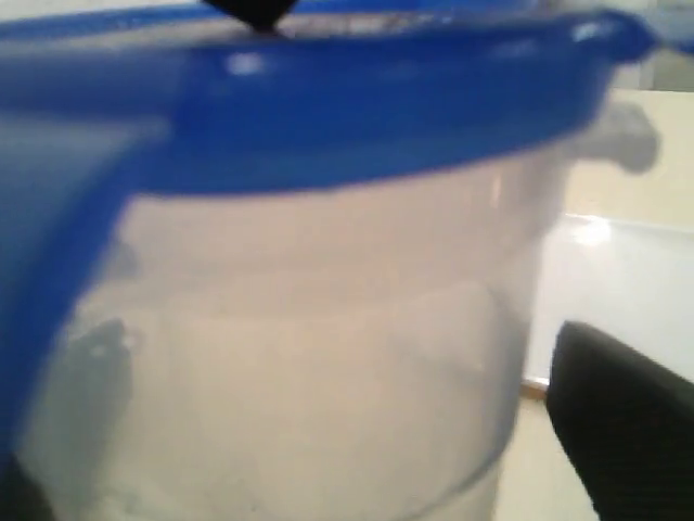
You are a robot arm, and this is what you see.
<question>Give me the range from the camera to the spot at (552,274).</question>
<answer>~0.357 m</answer>
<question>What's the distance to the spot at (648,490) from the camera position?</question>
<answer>~0.079 m</answer>
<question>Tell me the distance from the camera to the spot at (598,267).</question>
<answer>~0.360 m</answer>
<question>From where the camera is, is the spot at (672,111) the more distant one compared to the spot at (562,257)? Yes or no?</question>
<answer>yes</answer>
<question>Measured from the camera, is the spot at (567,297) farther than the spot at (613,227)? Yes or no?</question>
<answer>no</answer>
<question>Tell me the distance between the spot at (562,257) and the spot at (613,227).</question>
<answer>~0.067 m</answer>
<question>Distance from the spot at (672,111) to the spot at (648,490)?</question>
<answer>~0.748 m</answer>
